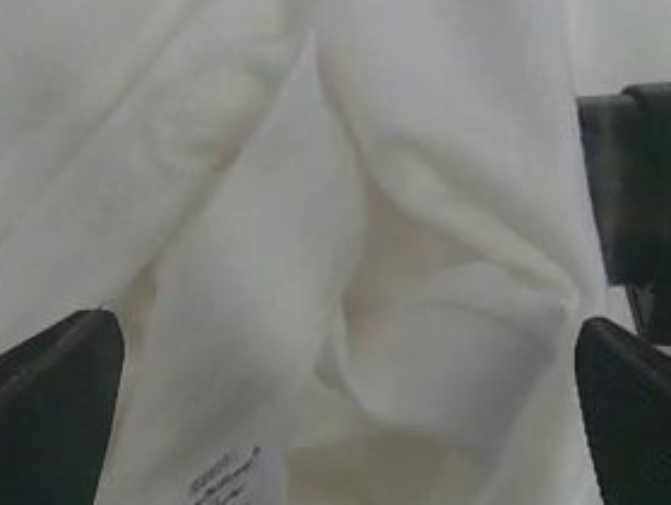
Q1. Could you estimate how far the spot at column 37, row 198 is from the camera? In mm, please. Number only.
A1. 178

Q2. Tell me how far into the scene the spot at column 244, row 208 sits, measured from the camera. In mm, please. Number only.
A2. 170

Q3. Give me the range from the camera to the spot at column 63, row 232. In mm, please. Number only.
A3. 176

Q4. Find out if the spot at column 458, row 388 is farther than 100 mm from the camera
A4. yes

